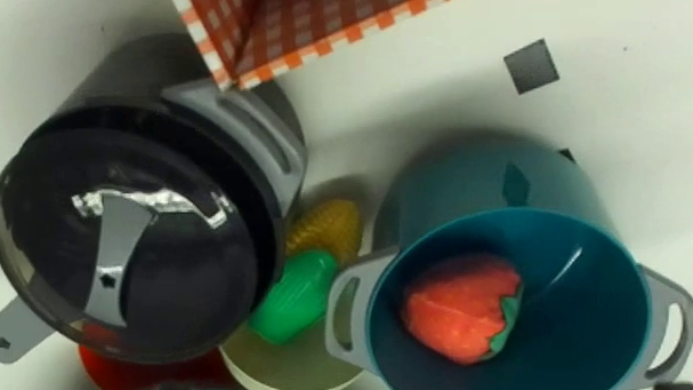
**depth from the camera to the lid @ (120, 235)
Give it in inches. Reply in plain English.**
The range from the camera to the lid @ (120, 235) is 12.4 in.

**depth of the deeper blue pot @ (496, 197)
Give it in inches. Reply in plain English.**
The range from the camera to the deeper blue pot @ (496, 197) is 12.8 in.

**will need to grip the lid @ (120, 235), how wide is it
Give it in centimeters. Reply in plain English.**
Edge to edge, the lid @ (120, 235) spans 10.6 cm.

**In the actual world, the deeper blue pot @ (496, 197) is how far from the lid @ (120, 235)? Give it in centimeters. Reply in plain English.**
The distance separating the deeper blue pot @ (496, 197) and the lid @ (120, 235) is roughly 14.5 cm.

